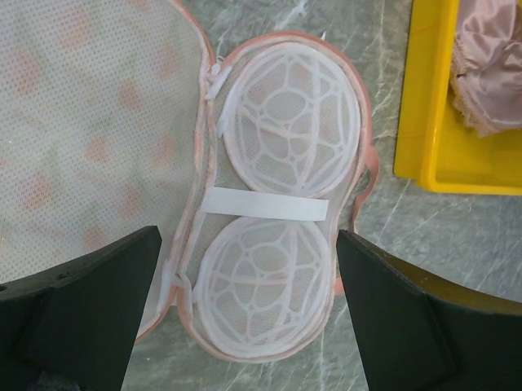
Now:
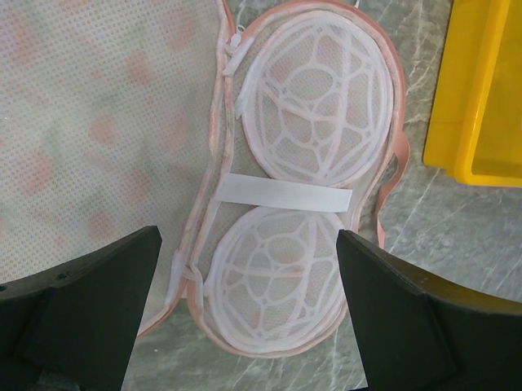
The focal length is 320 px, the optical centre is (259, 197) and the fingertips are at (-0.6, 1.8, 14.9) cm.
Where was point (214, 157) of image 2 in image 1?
[199, 173]
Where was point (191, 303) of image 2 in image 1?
[181, 310]
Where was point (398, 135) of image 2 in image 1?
[367, 149]
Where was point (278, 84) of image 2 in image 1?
[255, 106]
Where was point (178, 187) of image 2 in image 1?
[166, 201]
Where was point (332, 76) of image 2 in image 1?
[304, 98]
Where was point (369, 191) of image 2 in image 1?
[344, 201]
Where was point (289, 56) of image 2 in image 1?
[264, 82]
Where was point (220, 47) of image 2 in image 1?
[202, 75]
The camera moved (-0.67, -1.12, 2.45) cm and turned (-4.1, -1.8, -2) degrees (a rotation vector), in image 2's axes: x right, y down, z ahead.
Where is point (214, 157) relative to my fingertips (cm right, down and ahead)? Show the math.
Match in image 1: (199, 173)
Lens distortion: small
Without the rotation = (199, 173) rotated by (4.1, 1.8, 2) degrees = (210, 148)
Shift in y = 148 - 157 = -9 px, too small to triangulate
Depth by eye ≈ 25.1 cm
Right of the camera = (x - centre x) * depth / focal length = (214 - 259) * 25.1 / 320 = -3.5 cm
Down from the camera = (y - centre y) * depth / focal length = (157 - 197) * 25.1 / 320 = -3.1 cm
From the fingertips = (right, down, depth) - fingertips = (-3.5, -3.1, 25.1) - (-0.6, 1.8, 14.9) = (-2.9, -4.9, 10.2) cm
Would closing now pinch that exact spot? no
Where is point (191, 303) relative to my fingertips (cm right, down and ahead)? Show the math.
Match in image 1: (181, 310)
Lens distortion: small
Without the rotation = (181, 310) rotated by (4.1, 1.8, 2) degrees = (190, 282)
Shift in y = 282 - 303 = -21 px
Pixels from centre = 282 - 197 = 85 px
Depth = (focal length * move down - pixels from centre * move ahead) / shift = (320 * (-1.12) - 85 * 2.45) / (-21) = (-358.4 - 208.25) / (-21) = -566.65 / (-21) = 27.0 cm
Right of the camera = (x - centre x) * depth / focal length = (191 - 259) * 27.0 / 320 = -5.7 cm
Down from the camera = (y - centre y) * depth / focal length = (303 - 197) * 27.0 / 320 = 8.9 cm
From the fingertips = (right, down, depth) - fingertips = (-5.7, 8.9, 27.0) - (-0.6, 1.8, 14.9) = (-5.1, 7.1, 12.1) cm
Would closing now pinch that exact spot? no
